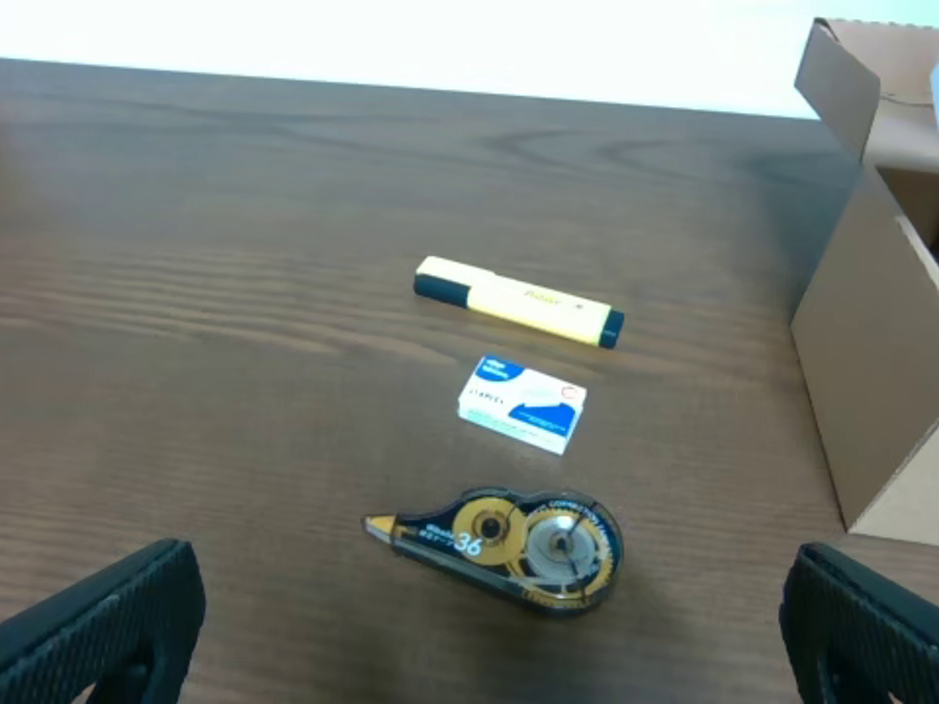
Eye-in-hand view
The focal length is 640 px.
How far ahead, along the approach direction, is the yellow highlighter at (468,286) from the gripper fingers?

About 25.8cm

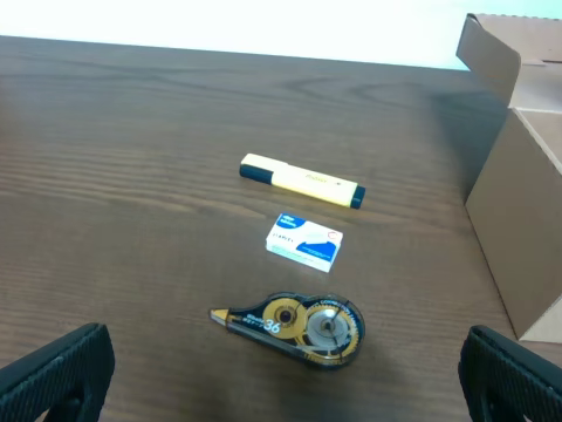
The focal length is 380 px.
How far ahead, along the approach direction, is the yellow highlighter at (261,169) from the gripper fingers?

About 26.1cm

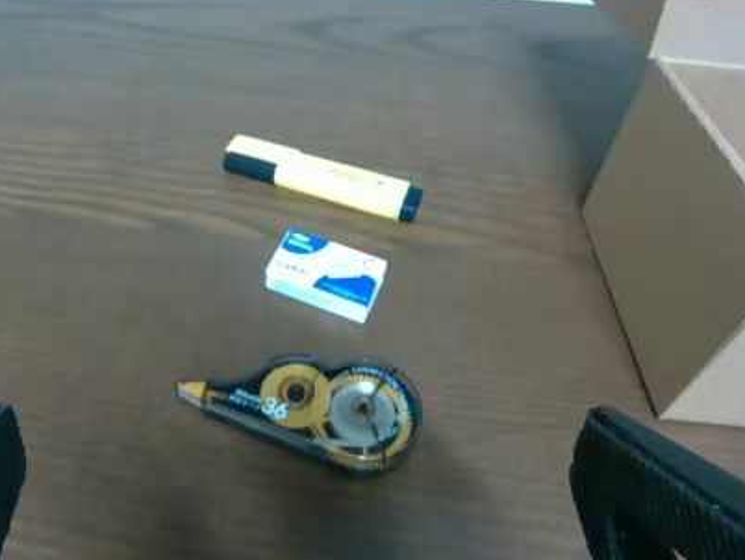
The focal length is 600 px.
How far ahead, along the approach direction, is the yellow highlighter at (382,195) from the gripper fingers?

About 23.9cm

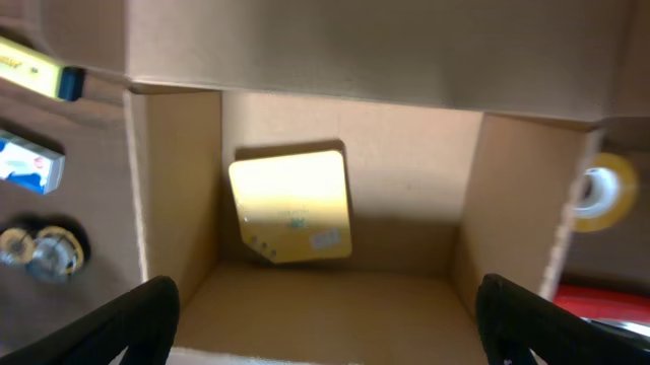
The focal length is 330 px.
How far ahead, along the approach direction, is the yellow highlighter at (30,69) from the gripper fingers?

About 15.5cm

